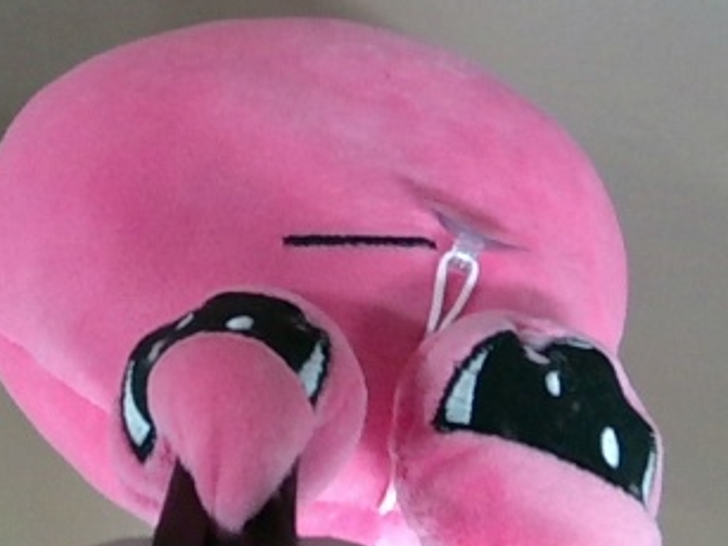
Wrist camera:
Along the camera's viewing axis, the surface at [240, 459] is 145 mm out.
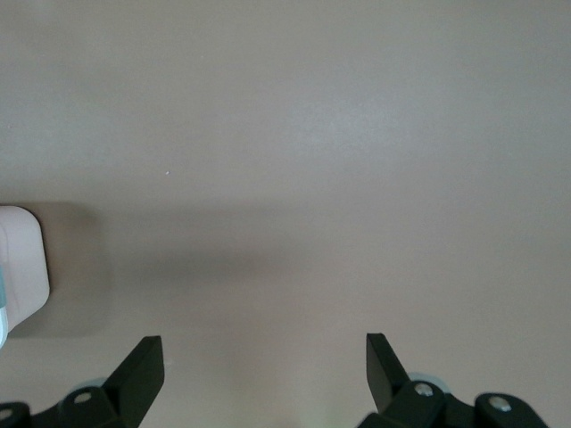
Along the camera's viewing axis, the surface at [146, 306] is 637 mm out.
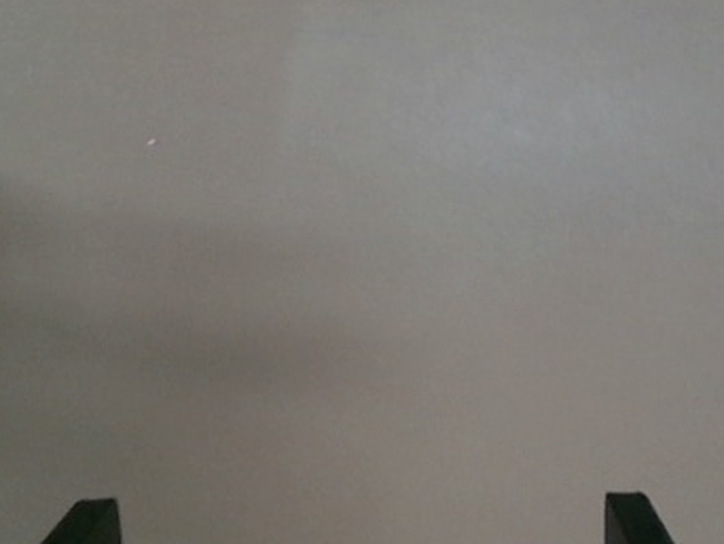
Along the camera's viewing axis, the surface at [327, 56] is 566 mm out.
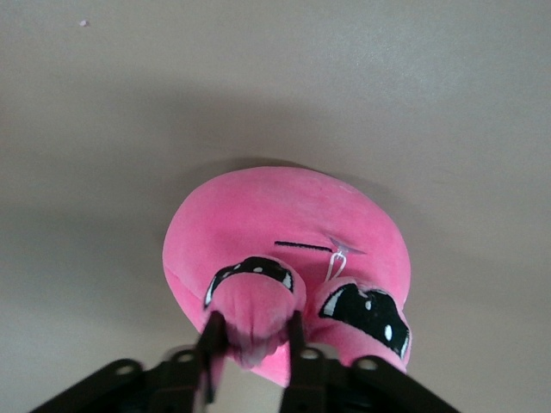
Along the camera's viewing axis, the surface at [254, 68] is 275 mm out.
